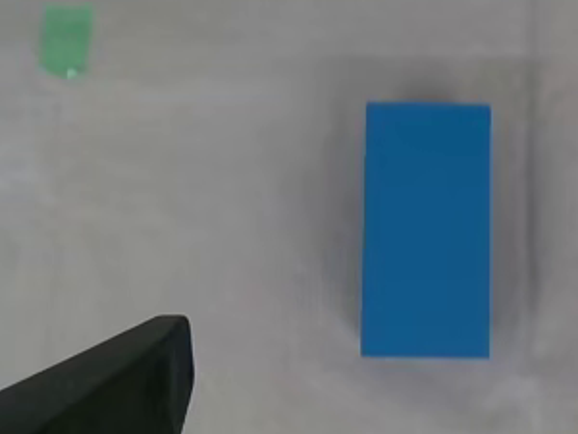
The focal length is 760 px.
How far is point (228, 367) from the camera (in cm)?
26.0
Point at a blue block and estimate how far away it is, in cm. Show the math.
Location: (426, 305)
Edge pixels: (425, 355), (429, 104)
Size in the image = √((429 − 425)² + (355 − 104)²) = 251 px
Actual size ≈ 7.7 cm
Distance from the camera = focal length × actual size / size in the image = 760 × 7.7 / 251 = 23.3 cm
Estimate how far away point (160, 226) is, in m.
0.27
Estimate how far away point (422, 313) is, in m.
0.23
